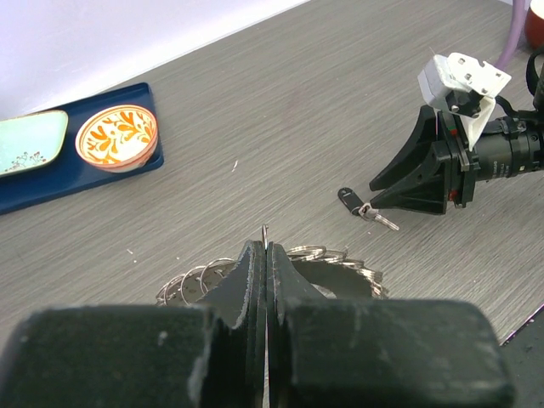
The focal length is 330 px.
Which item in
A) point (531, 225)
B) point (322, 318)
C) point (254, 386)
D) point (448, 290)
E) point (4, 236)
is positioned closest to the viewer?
point (322, 318)

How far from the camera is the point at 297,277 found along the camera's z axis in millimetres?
98

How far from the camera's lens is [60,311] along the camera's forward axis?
1.34 inches

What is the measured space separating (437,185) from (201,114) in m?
0.392

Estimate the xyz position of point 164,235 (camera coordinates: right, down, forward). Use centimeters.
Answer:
(-14.2, 3.8, 43.6)

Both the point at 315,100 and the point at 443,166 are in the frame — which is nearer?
the point at 443,166

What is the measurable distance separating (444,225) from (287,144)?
0.796 feet

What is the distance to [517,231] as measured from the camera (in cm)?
39.3

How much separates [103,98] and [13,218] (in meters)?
0.256

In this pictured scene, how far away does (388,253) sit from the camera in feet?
1.288

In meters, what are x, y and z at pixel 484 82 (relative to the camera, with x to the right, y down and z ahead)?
(0.158, -0.092, 0.247)

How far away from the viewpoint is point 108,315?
1.32 inches

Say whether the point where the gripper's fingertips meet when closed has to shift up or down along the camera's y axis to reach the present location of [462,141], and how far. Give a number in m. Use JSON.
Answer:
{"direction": "up", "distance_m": 0.074}

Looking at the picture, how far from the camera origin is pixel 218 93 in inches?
23.22

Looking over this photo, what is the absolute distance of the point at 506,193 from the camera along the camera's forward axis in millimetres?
423

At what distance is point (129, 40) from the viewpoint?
628 millimetres

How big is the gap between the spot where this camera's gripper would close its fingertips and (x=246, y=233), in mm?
279

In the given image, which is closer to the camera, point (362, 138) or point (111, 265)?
point (111, 265)

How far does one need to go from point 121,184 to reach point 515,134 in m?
0.483

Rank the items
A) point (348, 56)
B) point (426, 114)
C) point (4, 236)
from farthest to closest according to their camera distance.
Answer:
point (348, 56)
point (4, 236)
point (426, 114)

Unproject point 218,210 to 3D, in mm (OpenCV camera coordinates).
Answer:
(-72, 6, 450)

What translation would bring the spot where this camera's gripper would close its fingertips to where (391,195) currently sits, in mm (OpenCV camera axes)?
(133, -30, 215)

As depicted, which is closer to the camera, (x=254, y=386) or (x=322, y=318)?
(x=322, y=318)

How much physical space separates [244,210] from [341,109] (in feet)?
0.786

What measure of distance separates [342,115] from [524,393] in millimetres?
408

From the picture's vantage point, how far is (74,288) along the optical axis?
405mm

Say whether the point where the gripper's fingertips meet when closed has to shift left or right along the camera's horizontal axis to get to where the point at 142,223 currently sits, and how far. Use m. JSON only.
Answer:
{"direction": "left", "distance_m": 0.172}
